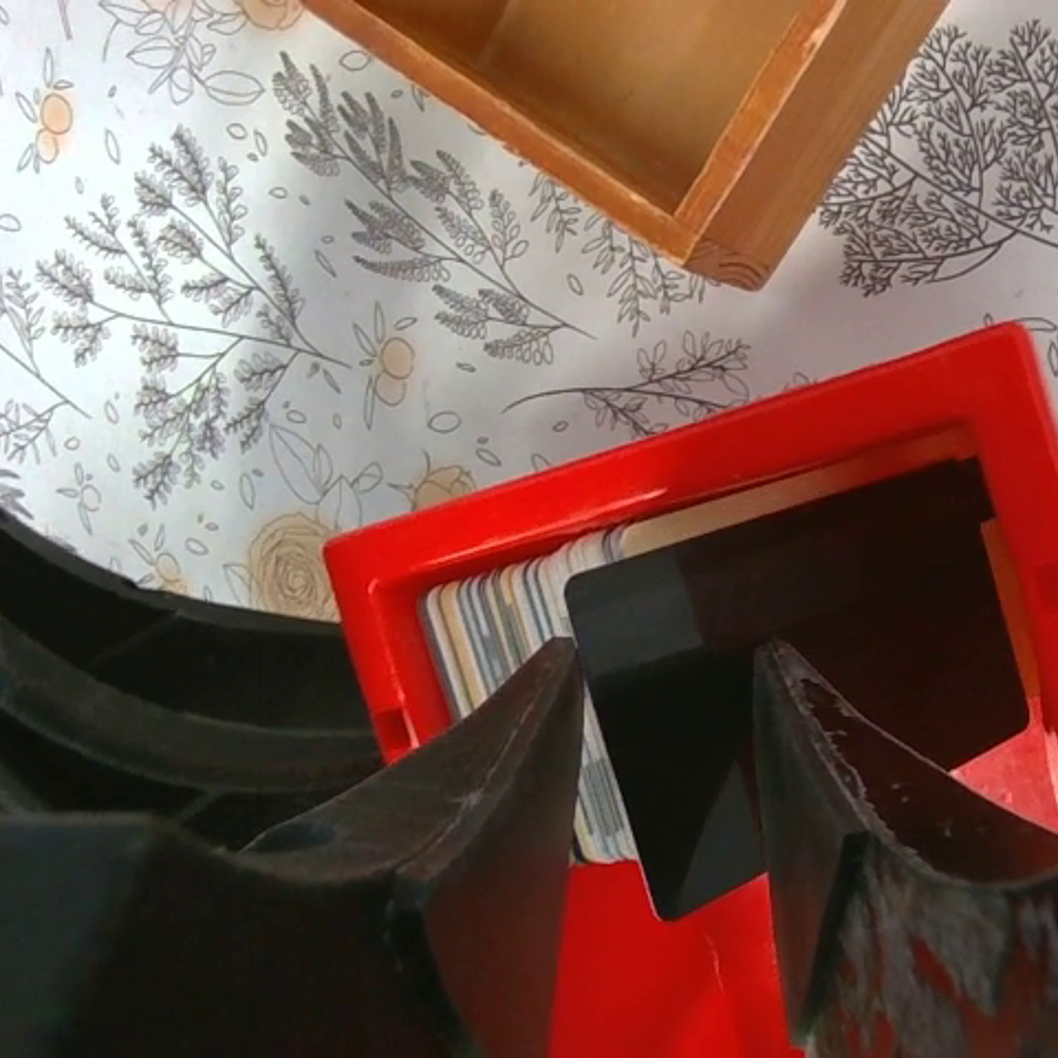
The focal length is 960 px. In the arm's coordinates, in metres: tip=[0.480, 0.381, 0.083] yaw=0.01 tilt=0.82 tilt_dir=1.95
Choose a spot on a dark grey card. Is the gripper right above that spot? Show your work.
Dark grey card: pixel (854, 596)
Going straight down, the gripper lands at: (667, 656)
Offset right in the picture: about 0.027 m
Offset up in the picture: about 0.011 m
Picture right, in the arm's axes = (cos(yaw), sin(yaw)) = (cos(0.01), sin(0.01)) = (1.000, 0.010)
Picture up, in the arm's axes = (-sin(yaw), cos(yaw)) = (-0.010, 1.000)
Move = offset right * picture right + offset up * picture up = 0.027 * (1.000, 0.010) + 0.011 * (-0.010, 1.000) = (0.027, 0.011) m
Goal = tip + move = (0.480, 0.381) + (0.027, 0.011) = (0.507, 0.392) m
Length of the move = sqrt(0.027^2 + 0.011^2) = 0.029 m
Lined up (within 0.02 m)? 0.029 >= 0.02, so no
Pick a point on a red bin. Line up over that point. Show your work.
Red bin: pixel (1054, 640)
Going straight down, the gripper lands at: (667, 656)
Offset right in the picture: about 0.056 m
Offset up in the picture: about 0.005 m
Picture right, in the arm's axes = (cos(yaw), sin(yaw)) = (cos(0.01), sin(0.01)) = (1.000, 0.010)
Picture up, in the arm's axes = (-sin(yaw), cos(yaw)) = (-0.010, 1.000)
Move = offset right * picture right + offset up * picture up = 0.056 * (1.000, 0.010) + 0.005 * (-0.010, 1.000) = (0.056, 0.006) m
Goal = tip + move = (0.480, 0.381) + (0.056, 0.006) = (0.536, 0.387) m
Length of the move = sqrt(0.056^2 + 0.006^2) = 0.056 m
Lined up to begin with (within 0.02 m)? 0.056 >= 0.02, so no
